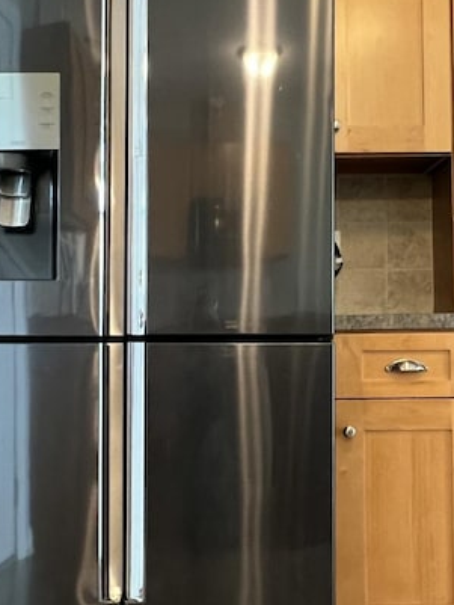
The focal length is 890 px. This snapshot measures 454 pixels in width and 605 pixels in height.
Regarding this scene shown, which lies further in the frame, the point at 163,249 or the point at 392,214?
the point at 392,214

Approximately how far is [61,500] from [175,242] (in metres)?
0.61

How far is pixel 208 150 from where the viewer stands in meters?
1.92

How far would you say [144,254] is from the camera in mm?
1906

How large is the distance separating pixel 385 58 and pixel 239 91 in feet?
2.60

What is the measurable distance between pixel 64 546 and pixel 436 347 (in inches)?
40.3

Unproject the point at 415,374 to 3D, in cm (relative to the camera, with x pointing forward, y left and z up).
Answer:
(223, -48, -18)

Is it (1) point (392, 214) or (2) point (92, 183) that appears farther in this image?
(1) point (392, 214)

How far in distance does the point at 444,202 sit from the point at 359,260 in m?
0.36

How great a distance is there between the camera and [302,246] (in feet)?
6.29

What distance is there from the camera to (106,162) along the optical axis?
75.6 inches

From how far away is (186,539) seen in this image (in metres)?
1.90

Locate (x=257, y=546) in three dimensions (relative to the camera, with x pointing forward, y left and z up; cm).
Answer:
(190, -7, -53)

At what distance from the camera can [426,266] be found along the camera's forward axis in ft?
9.48

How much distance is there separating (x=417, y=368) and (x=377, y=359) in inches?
4.0

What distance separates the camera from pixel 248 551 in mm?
1899

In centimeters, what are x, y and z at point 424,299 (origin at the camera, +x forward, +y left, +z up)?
(288, -65, 1)

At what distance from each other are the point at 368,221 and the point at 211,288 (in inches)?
45.2

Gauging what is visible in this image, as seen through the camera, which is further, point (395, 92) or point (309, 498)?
point (395, 92)

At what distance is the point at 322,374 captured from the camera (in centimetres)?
192

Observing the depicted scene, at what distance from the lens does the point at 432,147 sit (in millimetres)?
2532
